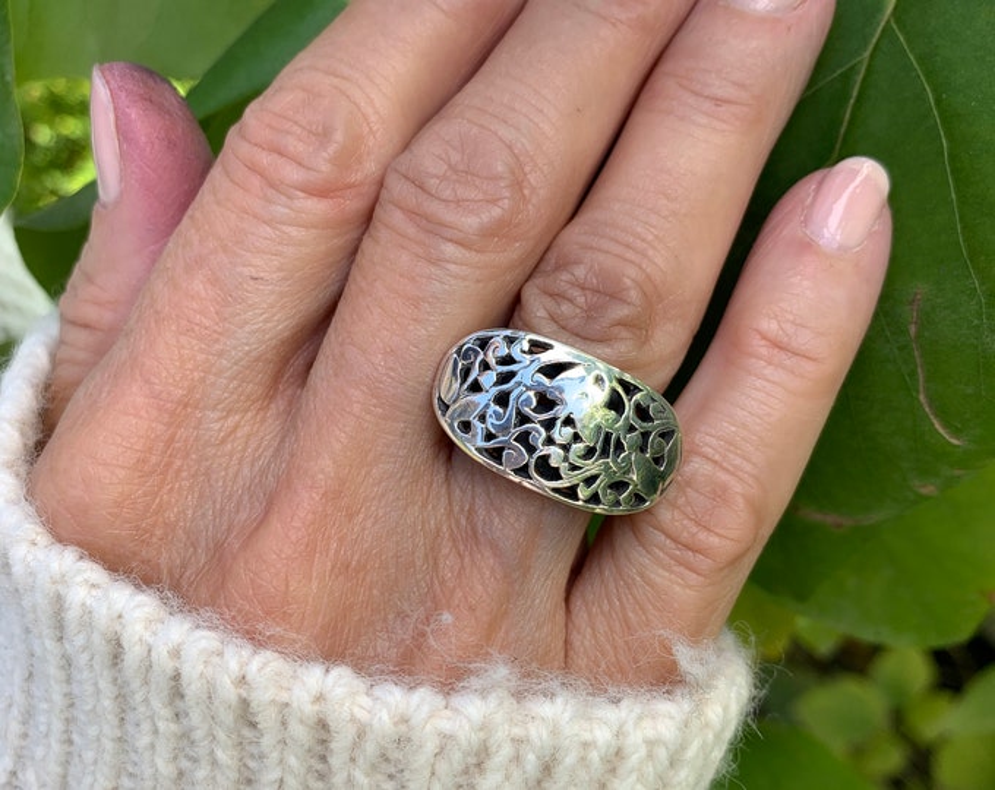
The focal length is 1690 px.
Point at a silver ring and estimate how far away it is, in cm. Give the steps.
Pixel: (556, 420)
Edges: (439, 367), (673, 473)
Size in the image = √((673 - 439)² + (473 - 367)²) = 257 px
Physical size ≈ 2.3 cm
Distance from the camera = focal length · physical size / size in the image = 1690 · 2.3 / 257 = 15.1 cm
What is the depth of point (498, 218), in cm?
15.8
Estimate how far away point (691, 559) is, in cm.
16.3
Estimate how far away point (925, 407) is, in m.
0.169
